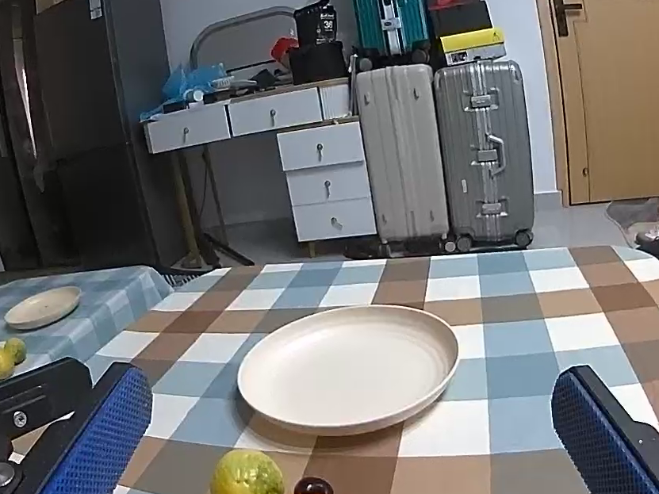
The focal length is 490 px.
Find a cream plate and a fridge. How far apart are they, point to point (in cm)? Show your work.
Cream plate: at (349, 369), depth ≈ 43.9 cm
Fridge: at (101, 68), depth ≈ 194.8 cm
Offset across the image ≈ 146.6 cm
Depth offset = 194.8 − 43.9 = 150.9 cm
Distance = √(offset across the image² + depth offset²) = √(146.6² + 150.9²) = 210.4 cm
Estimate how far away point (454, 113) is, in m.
1.784
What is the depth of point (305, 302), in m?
0.609
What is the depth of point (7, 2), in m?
1.988
